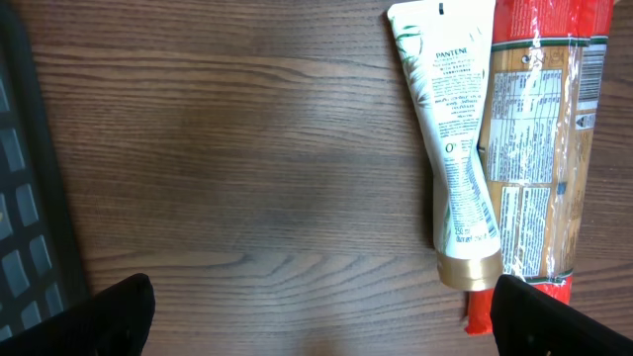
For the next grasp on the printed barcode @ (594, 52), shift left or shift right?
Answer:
Pretty sure it's right.
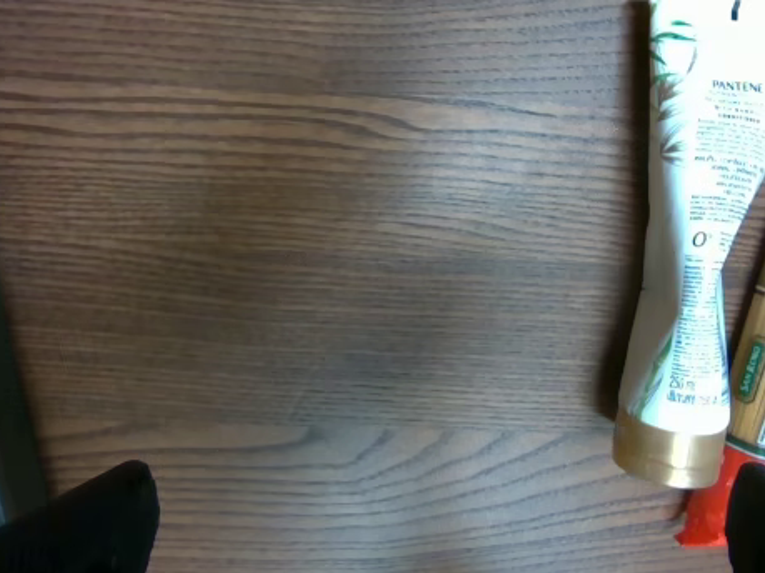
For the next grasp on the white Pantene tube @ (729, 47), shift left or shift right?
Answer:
Pretty sure it's right.
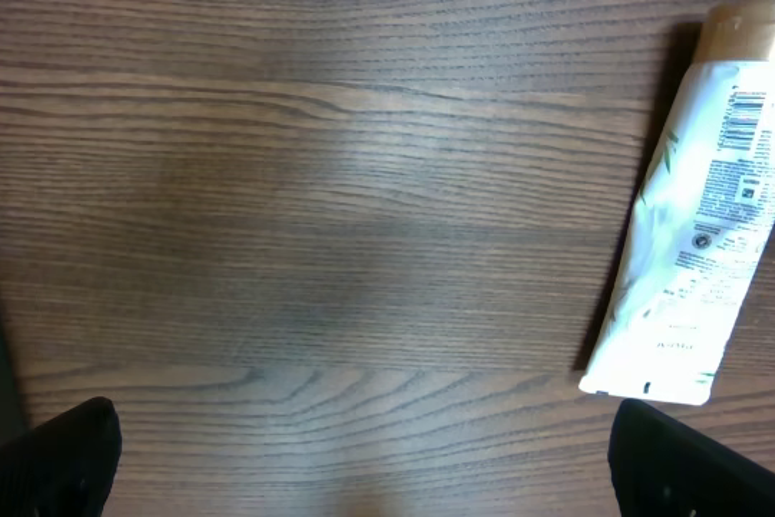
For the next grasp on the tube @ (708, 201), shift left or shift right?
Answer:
Pretty sure it's right.
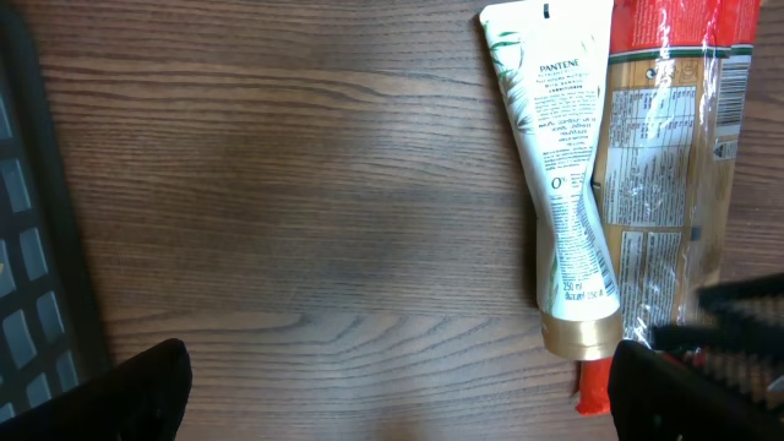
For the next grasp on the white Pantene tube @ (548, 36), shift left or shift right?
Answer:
Pretty sure it's right.
